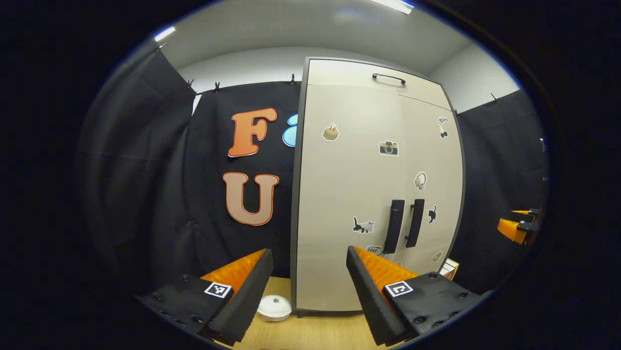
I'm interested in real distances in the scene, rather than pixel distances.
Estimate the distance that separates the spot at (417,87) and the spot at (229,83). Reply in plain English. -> The spot at (417,87) and the spot at (229,83) sit about 132.8 cm from each other.
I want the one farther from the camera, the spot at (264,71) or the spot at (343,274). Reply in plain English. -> Of the two, the spot at (264,71) and the spot at (343,274), the farther is the spot at (264,71).
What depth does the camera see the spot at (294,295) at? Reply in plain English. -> Seen from the camera, the spot at (294,295) lies at a depth of 34.9 cm.
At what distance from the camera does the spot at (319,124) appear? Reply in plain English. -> The camera depth at the spot at (319,124) is 37.1 cm.
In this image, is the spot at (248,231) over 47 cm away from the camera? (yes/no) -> Yes
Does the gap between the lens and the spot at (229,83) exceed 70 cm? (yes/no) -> Yes
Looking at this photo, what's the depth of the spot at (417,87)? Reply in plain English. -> In this image, the depth of the spot at (417,87) is roughly 38.2 cm.
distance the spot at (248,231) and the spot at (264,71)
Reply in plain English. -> Between the spot at (248,231) and the spot at (264,71), the distance is 137.3 cm.
